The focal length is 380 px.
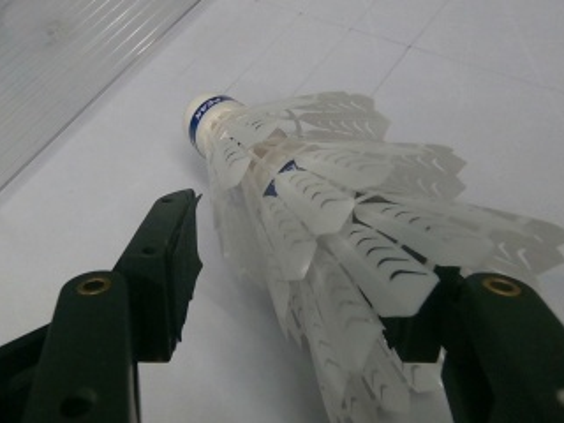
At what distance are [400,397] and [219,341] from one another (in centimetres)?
5.8

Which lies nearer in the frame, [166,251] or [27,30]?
[166,251]

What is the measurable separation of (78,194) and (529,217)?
0.178 meters

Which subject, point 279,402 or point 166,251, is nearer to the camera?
point 166,251

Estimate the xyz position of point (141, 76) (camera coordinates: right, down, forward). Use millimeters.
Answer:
(-75, -72, 197)

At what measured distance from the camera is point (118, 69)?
0.659ft

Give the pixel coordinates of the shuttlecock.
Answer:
(330, 231)

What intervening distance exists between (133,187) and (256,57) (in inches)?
3.52

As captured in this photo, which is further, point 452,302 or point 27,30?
point 27,30

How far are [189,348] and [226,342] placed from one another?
0.013 meters

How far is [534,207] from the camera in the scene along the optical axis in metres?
0.137

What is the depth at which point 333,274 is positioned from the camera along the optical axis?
0.086 meters

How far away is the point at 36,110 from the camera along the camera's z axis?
19.5 cm

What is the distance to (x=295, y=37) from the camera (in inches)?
7.62

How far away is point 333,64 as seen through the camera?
181 millimetres

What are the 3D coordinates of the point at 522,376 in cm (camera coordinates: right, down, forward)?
(3.3, 2.2, 5.5)

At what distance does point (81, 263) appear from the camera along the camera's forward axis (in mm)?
149

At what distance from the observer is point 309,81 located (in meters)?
0.178
